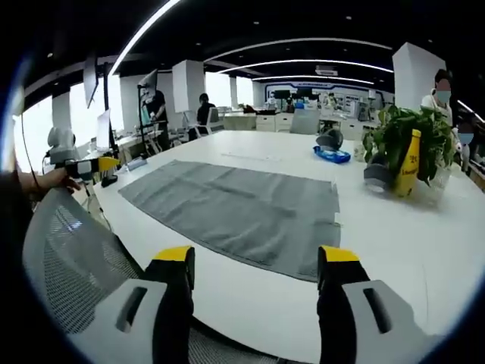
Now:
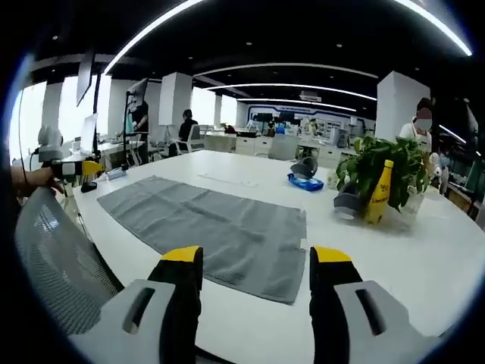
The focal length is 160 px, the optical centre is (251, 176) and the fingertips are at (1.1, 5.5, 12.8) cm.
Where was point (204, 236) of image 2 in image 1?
[233, 215]
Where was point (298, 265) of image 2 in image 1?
[334, 241]
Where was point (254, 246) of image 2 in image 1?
[286, 223]
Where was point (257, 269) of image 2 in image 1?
[290, 247]
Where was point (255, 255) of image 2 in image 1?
[287, 232]
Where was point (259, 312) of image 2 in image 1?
[291, 293]
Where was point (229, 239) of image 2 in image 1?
[260, 216]
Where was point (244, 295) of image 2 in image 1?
[277, 276]
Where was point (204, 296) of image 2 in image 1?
[232, 279]
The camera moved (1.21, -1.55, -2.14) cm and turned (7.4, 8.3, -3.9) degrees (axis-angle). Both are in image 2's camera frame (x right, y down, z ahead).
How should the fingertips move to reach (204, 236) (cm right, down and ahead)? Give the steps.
Same point in image 1: (233, 215)
Lens distortion: small
With the camera's turn undone = (233, 215) rotated by (-7.4, -8.3, 3.9) degrees = (204, 237)
Parallax in y = 237 - 236 = 1 px, too small to triangulate
Depth by eye ≈ 33.9 cm
Right of the camera ≈ -10.7 cm
Down from the camera ≈ 13.9 cm
Offset = (right, down, depth) - fingertips = (-10.7, 13.9, 33.9) - (1.1, 5.5, 12.8) = (-11.8, 8.4, 21.1) cm
Between the fingers? no
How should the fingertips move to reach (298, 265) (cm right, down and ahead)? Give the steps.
Same point in image 1: (334, 241)
Lens distortion: too large to triangulate
Depth by eye ≈ 27.4 cm
Right of the camera ≈ 9.5 cm
Down from the camera ≈ 17.8 cm
Offset = (right, down, depth) - fingertips = (9.5, 17.8, 27.4) - (1.1, 5.5, 12.8) = (8.4, 12.3, 14.6) cm
Between the fingers? no
